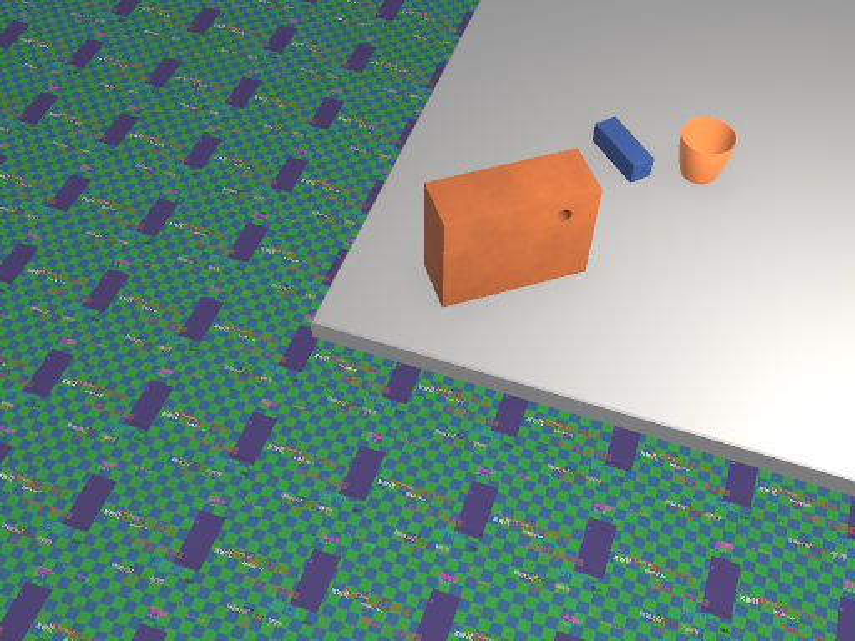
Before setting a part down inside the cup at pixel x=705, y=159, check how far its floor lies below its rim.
About 5.4 cm
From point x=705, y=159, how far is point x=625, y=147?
About 9.5 cm
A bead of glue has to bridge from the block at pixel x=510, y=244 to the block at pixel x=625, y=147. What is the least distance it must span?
About 11.3 cm
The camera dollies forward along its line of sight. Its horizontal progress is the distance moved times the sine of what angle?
About 37°
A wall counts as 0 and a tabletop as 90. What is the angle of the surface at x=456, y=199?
About 90°
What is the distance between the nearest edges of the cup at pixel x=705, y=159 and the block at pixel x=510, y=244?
About 16.3 cm
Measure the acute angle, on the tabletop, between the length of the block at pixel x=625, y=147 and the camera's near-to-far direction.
About 28°
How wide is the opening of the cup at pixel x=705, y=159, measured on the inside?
About 6.1 cm
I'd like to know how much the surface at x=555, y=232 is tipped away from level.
About 90°
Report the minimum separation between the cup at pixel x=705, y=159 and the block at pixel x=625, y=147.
About 3.1 cm
